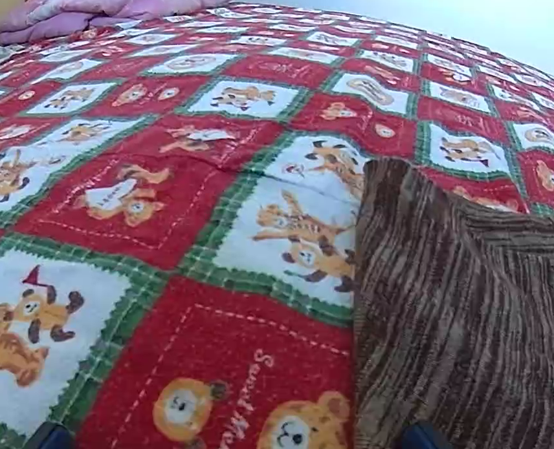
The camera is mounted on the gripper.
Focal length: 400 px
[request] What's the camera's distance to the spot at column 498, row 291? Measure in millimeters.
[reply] roughly 139 millimeters
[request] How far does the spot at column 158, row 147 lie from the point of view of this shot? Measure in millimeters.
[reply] roughly 241 millimeters
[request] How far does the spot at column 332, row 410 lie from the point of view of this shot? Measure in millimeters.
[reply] roughly 110 millimeters
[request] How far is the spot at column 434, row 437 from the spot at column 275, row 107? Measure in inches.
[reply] roughly 10.8 inches
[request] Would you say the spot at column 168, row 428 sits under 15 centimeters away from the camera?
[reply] yes
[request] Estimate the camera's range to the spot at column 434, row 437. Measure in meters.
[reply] roughly 0.086 meters
